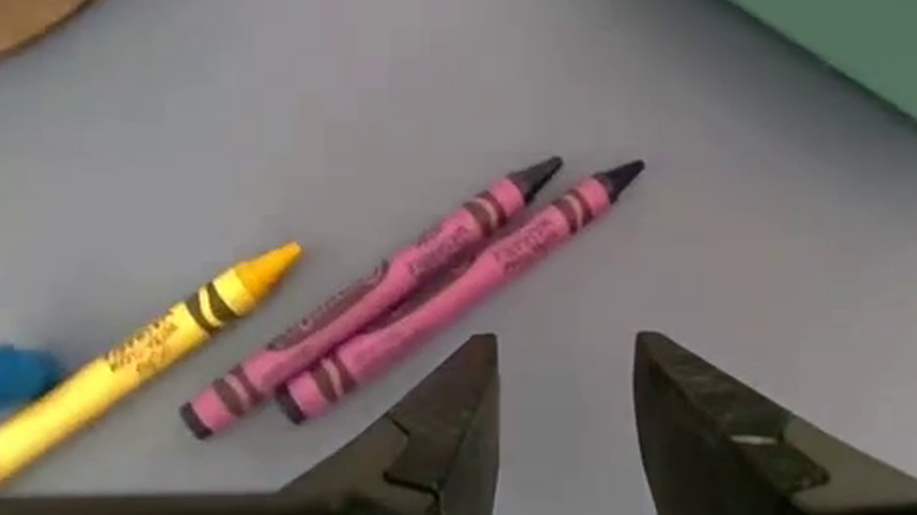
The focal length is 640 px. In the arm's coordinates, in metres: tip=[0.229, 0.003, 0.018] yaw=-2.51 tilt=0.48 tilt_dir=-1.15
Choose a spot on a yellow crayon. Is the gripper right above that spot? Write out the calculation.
Yellow crayon: pixel (124, 374)
Where the gripper would land: (547, 349)
Offset right in the picture ≈ -0.083 m
Offset up in the picture ≈ -0.004 m
Picture right, in the arm's axes = (cos(yaw), sin(yaw)) = (cos(-2.51), sin(-2.51)) = (-0.807, -0.590)
Picture up, in the arm's axes = (-sin(yaw), cos(yaw)) = (0.590, -0.807)
Move = offset right × picture right + offset up × picture up = -0.083 × (-0.807, -0.590) + (-0.004) × (0.590, -0.807) = (0.065, 0.052) m
Target = tip + move = (0.229, 0.003) + (0.065, 0.052) = (0.294, 0.055) m
Length of the move = √(0.065² + 0.052²) = 0.083 m
Lined up (within 0.02 m)? 0.083 ≥ 0.02, so no
